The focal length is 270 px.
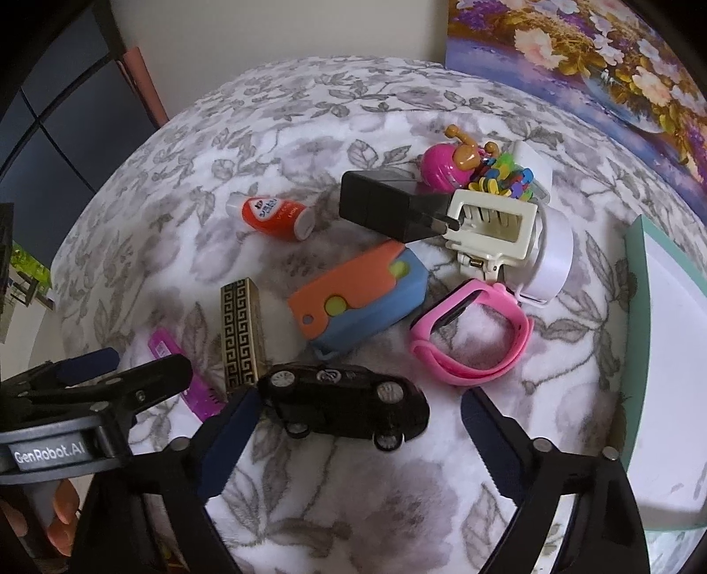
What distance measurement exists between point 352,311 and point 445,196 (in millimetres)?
82

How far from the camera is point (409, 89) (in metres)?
0.263

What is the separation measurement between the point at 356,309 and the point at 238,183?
177 mm

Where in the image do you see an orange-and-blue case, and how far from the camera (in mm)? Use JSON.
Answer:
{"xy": [358, 296], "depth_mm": 130}

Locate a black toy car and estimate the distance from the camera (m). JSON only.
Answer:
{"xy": [349, 402], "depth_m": 0.102}

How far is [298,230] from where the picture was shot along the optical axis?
0.160 meters

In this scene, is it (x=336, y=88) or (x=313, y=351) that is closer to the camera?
(x=313, y=351)

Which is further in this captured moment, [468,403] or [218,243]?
[218,243]

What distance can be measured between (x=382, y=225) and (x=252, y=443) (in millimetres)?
135

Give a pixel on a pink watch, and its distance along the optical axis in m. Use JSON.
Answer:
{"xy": [473, 340], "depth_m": 0.134}

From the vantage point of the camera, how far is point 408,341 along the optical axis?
138 millimetres

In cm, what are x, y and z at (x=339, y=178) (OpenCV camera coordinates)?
(-1.4, -10.3, 19.3)

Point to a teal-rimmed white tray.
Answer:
(639, 282)

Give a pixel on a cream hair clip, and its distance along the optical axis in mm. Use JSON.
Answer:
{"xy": [491, 225], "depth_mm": 134}

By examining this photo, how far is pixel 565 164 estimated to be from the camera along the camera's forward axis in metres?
0.179

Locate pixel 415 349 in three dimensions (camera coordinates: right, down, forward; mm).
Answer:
(26, 18, 123)

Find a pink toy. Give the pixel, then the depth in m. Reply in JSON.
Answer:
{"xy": [442, 163], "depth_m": 0.147}

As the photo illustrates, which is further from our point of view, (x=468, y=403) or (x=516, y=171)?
(x=516, y=171)

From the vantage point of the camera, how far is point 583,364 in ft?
0.387

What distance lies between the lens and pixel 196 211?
20.3cm

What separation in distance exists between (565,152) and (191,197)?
1.297ft

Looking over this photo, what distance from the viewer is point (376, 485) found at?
0.361 feet

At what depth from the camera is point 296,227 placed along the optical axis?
158 millimetres
